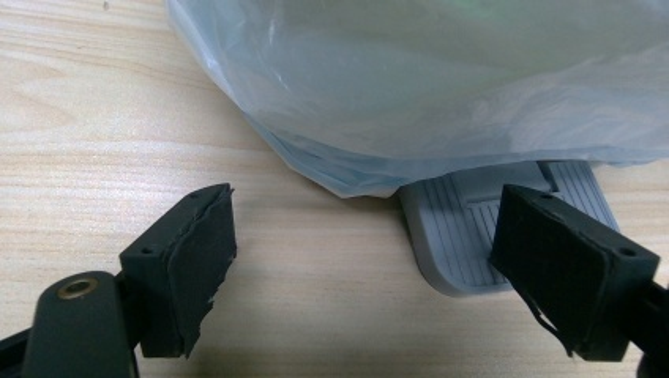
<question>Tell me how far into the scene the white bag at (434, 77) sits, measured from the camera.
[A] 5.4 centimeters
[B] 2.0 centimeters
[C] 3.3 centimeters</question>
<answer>[A] 5.4 centimeters</answer>
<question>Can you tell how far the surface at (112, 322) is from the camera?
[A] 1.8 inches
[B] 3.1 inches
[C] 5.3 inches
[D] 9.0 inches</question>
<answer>[A] 1.8 inches</answer>
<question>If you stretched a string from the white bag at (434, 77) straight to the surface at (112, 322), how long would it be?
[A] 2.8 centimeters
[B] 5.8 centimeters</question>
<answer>[B] 5.8 centimeters</answer>
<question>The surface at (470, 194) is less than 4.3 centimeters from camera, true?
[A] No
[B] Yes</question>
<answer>[A] No</answer>
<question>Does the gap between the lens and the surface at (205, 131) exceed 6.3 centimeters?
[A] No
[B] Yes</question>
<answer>[B] Yes</answer>
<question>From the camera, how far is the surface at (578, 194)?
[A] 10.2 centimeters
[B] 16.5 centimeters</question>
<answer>[A] 10.2 centimeters</answer>
